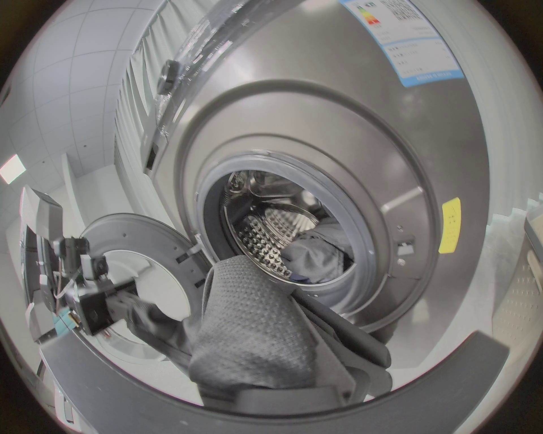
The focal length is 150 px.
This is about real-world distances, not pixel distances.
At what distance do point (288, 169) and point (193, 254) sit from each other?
0.990 feet

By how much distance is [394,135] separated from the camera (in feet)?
0.271

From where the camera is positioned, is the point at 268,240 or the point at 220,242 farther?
the point at 268,240

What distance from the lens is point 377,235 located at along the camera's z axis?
128mm

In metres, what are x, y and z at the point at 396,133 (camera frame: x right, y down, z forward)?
(0.095, -0.064, 0.081)

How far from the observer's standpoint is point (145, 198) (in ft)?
5.260

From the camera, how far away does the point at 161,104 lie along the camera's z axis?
0.178 metres

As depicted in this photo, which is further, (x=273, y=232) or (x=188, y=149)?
(x=273, y=232)

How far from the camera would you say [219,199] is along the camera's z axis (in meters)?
0.288

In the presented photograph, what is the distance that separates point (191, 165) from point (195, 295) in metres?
0.303

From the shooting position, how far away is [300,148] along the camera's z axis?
0.132 meters

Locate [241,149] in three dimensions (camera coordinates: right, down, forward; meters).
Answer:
(-0.036, -0.080, 0.163)

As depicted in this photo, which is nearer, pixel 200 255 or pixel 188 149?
pixel 188 149

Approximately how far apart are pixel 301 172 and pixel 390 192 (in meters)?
0.085

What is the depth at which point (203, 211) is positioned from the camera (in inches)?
10.16

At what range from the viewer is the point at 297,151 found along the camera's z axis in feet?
0.442

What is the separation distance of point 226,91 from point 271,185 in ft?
1.264

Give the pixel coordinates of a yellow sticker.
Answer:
(451, 225)
